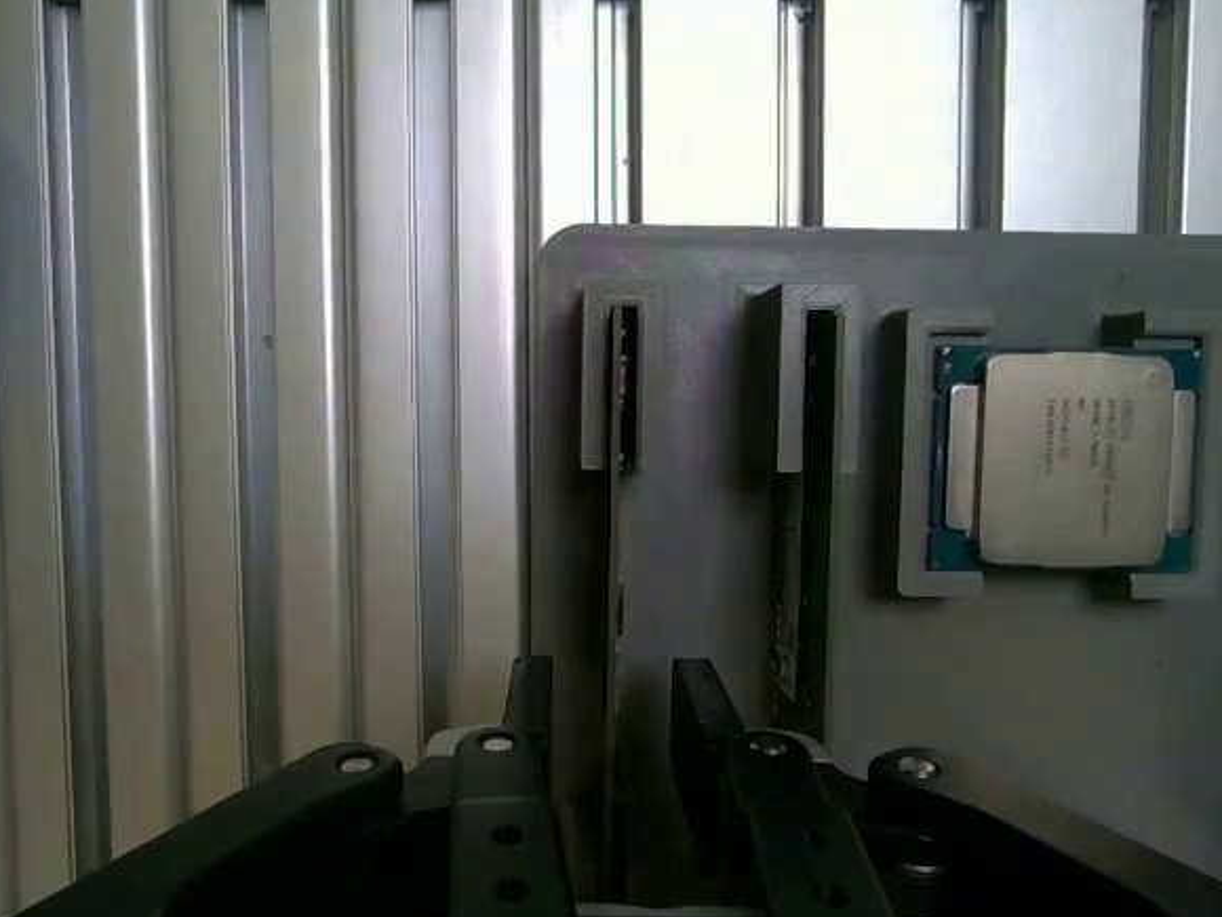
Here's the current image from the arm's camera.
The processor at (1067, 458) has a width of 5 centimeters.
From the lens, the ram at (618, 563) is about 17 centimeters away.
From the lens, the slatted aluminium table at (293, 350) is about 18 centimeters away.
